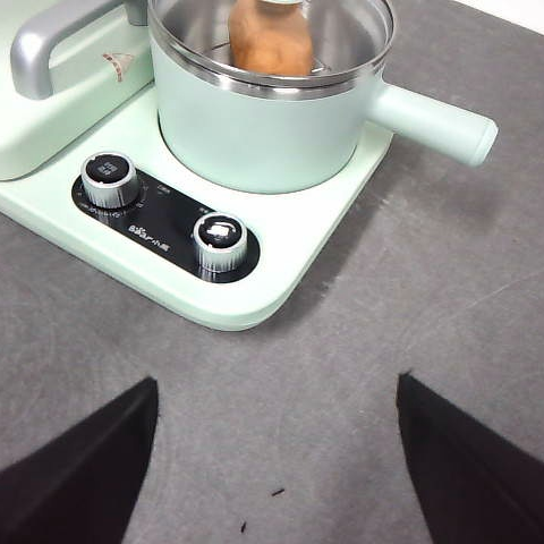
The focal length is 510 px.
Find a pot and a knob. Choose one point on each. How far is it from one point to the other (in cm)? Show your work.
Pot: pixel (255, 133), depth: about 31.4 cm
Knob: pixel (109, 175), depth: about 32.5 cm
Difference in the image plane: about 9.6 cm
Depth difference = 32.5 - 31.4 = 1.1 cm
Distance = sqrt(difference in the image plane^2 + depth difference^2) = sqrt(9.6^2 + 1.1^2) = 9.7 cm
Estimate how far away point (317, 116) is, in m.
0.309
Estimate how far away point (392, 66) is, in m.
0.561
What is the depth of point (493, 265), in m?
0.418
